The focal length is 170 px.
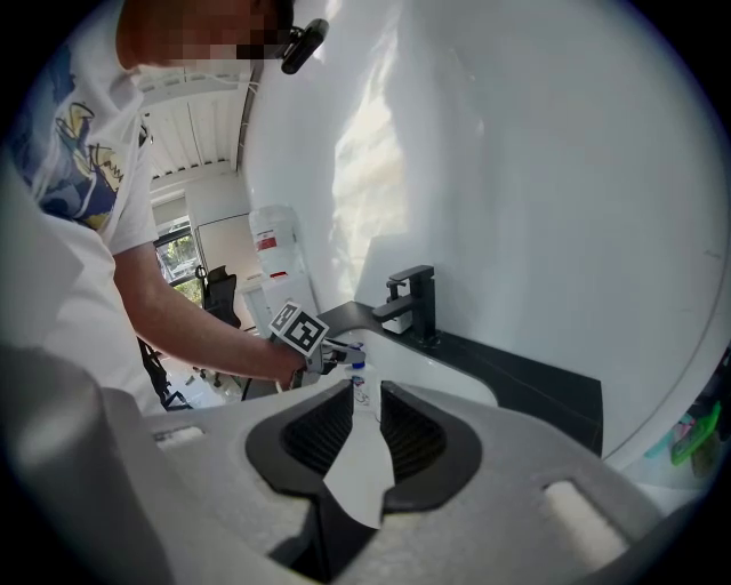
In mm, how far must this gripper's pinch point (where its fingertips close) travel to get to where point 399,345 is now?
335

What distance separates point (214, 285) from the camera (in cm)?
144.0

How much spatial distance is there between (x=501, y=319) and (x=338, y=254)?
23.11 inches

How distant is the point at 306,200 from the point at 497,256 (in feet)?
2.603

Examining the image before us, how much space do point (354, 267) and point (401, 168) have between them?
0.366 metres

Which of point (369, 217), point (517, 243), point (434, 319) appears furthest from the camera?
point (369, 217)

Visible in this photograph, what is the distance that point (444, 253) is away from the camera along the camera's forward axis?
0.355 metres

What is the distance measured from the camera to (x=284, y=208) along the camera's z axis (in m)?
0.895

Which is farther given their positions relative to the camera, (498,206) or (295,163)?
(295,163)

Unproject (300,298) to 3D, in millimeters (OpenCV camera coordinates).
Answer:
(-404, 31, 1005)

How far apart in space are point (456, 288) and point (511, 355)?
0.629ft

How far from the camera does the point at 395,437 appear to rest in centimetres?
8.0

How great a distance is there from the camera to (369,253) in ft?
1.781

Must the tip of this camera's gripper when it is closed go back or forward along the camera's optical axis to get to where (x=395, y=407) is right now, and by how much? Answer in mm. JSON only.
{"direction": "back", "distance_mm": 25}

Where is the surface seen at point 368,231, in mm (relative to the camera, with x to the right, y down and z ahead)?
(2, -192, 513)

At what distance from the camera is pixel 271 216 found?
33.23 inches

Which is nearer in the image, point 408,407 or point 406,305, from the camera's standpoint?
point 408,407

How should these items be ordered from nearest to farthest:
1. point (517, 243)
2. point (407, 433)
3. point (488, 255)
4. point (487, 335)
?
point (407, 433) → point (517, 243) → point (488, 255) → point (487, 335)

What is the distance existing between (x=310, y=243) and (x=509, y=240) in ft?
2.728

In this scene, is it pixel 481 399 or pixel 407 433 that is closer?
pixel 407 433

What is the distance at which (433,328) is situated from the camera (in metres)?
0.411

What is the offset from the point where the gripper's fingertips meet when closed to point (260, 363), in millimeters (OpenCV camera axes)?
(-173, 66, 146)

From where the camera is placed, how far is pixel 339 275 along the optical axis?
2.403 feet

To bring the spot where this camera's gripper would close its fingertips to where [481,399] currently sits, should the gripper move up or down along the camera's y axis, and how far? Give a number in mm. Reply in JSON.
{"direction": "down", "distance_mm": 139}

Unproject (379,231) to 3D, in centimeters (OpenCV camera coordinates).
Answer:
(3.5, -17.9, 47.7)

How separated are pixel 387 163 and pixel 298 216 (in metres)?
0.645

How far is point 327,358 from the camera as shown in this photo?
0.319 metres
